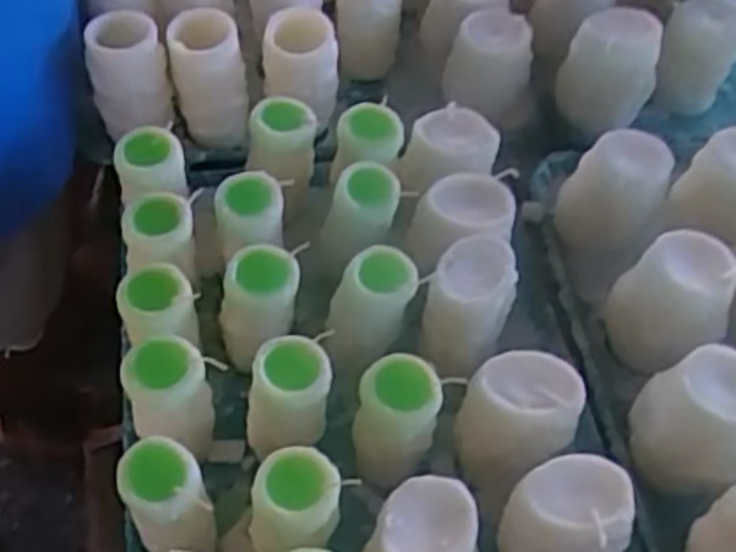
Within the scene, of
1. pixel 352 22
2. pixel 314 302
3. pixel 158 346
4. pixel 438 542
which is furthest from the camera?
pixel 352 22

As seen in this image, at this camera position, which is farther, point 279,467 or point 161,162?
point 161,162

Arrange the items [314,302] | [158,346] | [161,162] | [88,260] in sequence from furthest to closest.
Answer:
[88,260]
[314,302]
[161,162]
[158,346]

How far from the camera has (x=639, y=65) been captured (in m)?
0.795

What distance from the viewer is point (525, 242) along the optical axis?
0.797m

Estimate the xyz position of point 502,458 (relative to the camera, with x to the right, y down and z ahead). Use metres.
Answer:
(0.093, 0.127, 0.641)

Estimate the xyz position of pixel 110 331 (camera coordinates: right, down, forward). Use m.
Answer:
(-0.385, 0.083, 1.362)

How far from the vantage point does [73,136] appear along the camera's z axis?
2.687 ft

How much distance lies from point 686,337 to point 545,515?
0.663 feet

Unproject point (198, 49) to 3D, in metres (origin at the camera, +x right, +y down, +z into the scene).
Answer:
(-0.142, -0.190, 0.767)

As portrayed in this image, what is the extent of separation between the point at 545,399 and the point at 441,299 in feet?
0.331

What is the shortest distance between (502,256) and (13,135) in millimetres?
405

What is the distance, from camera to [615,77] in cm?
80.1

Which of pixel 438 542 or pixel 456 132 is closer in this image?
pixel 438 542

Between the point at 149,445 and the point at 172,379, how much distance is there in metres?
0.048

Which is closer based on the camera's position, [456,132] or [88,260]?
[456,132]

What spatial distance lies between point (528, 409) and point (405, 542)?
0.416 feet

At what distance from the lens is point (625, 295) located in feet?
2.288

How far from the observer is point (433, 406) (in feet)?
1.967

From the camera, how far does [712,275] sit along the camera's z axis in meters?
0.660

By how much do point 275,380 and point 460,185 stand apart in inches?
8.95

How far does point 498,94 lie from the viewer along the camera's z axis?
838 millimetres

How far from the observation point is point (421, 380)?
596 millimetres
